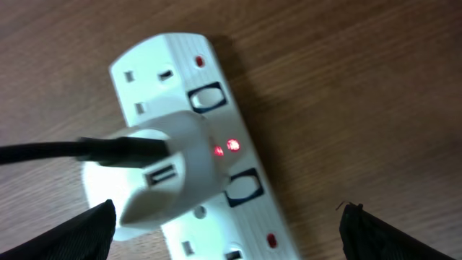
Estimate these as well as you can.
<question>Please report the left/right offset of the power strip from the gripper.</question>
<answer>Left by 36 millimeters.</answer>
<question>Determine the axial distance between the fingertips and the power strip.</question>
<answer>67 millimeters.</answer>
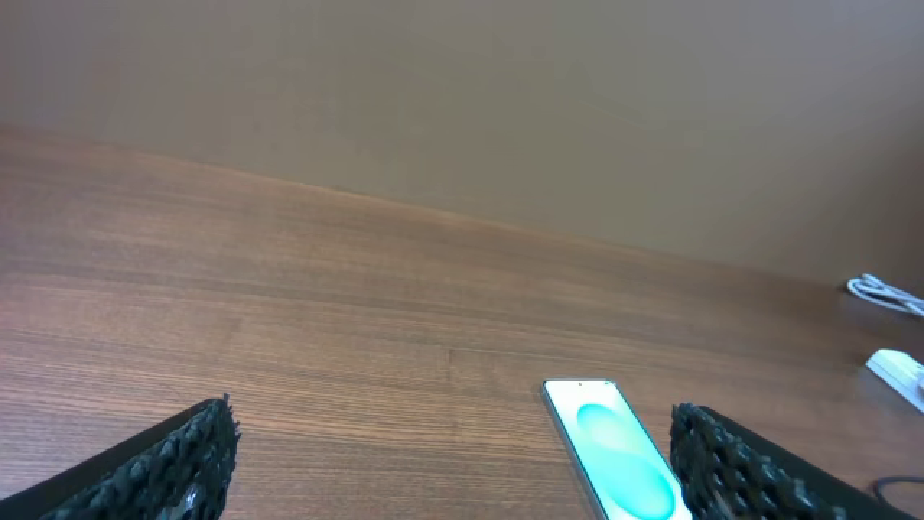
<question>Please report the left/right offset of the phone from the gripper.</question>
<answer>Right by 114 millimeters.</answer>
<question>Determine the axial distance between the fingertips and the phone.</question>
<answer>146 millimeters.</answer>
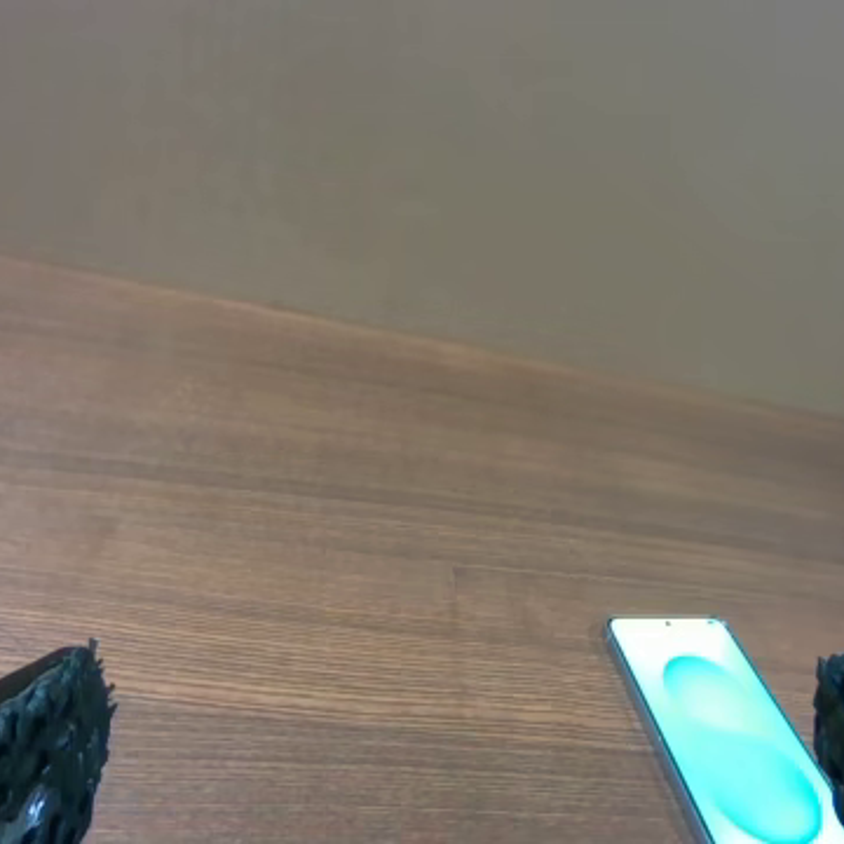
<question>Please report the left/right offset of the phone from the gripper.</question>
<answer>Right by 114 millimeters.</answer>
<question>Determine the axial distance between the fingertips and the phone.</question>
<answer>146 millimeters.</answer>
